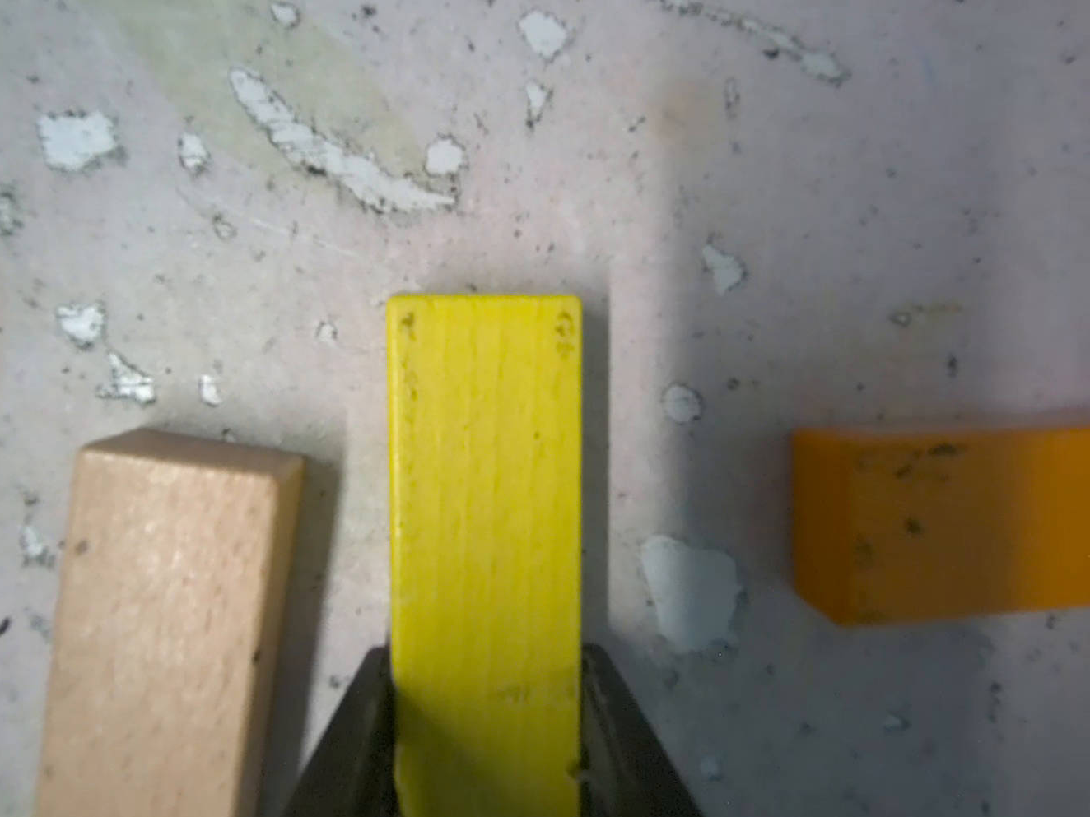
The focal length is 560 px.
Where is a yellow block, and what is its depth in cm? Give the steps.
Position in the image: (483, 358)
Edges: (392, 562), (579, 562)
Span in the image = 579 - 392 = 187 px
Actual span: about 2.7 cm
Distance from the camera = focal length * actual span / span in the image = 560 * 2.7 / 187 = 8.1 cm
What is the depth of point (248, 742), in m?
0.086
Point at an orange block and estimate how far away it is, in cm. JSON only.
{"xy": [988, 518], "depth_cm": 8.6}
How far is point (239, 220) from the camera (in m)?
0.093
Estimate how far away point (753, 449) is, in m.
0.099
